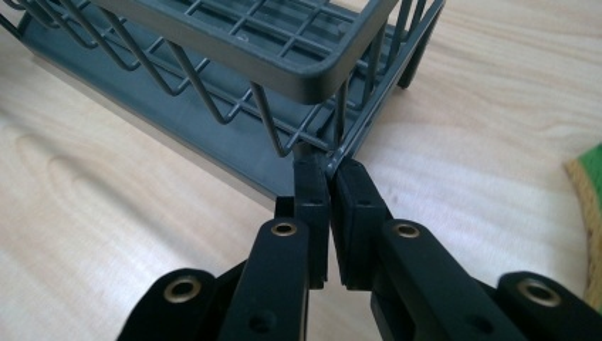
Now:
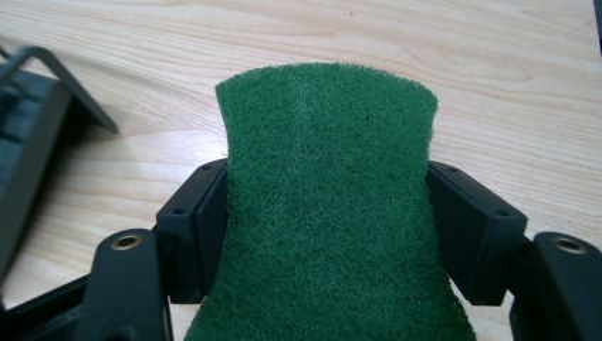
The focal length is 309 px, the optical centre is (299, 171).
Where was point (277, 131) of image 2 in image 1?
out of view
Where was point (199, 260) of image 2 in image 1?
on the gripper
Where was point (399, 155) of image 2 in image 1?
out of view
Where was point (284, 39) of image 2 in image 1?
[552, 37]
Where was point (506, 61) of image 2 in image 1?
out of view
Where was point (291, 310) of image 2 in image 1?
out of view
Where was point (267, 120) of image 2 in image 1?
out of view
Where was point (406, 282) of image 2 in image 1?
out of view
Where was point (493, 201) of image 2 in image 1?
on the gripper
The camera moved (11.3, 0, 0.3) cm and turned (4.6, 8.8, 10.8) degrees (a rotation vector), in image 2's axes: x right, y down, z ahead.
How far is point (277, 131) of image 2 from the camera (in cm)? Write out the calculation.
Match in image 1: out of view, so can't triangulate
Depth ≈ 8.6 cm
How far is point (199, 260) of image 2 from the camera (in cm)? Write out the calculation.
Match in image 1: it moves with the camera, so can't triangulate
Depth ≈ 7.1 cm
